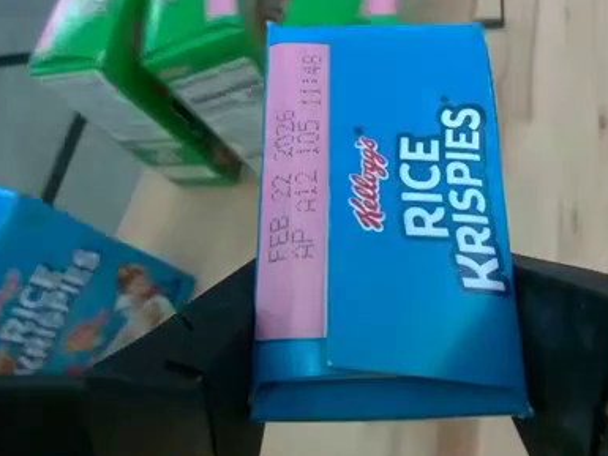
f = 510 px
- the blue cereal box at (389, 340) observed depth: 2.9 in
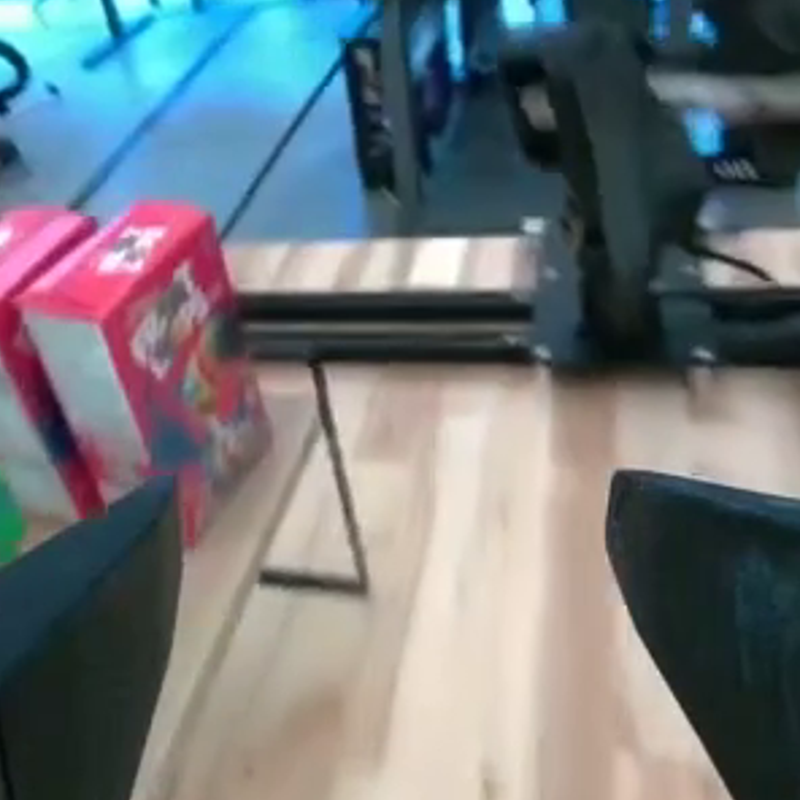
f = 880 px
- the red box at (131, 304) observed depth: 12.2 in
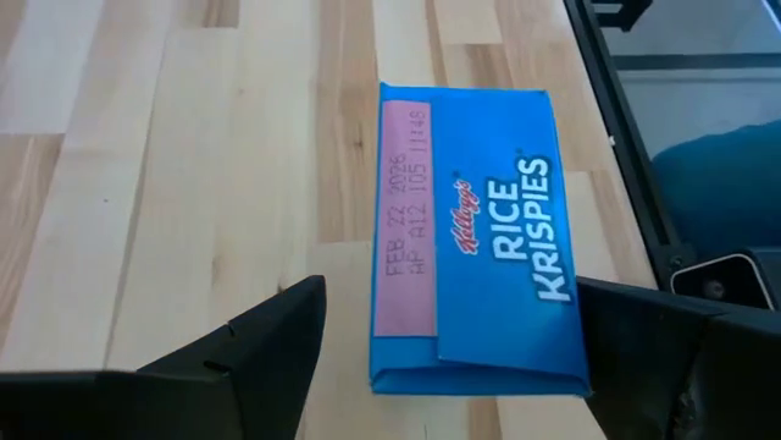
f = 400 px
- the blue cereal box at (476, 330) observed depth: 3.1 in
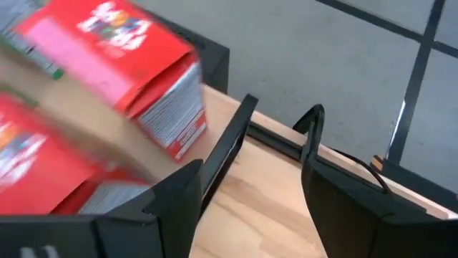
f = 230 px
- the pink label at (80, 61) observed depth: 3.7 in
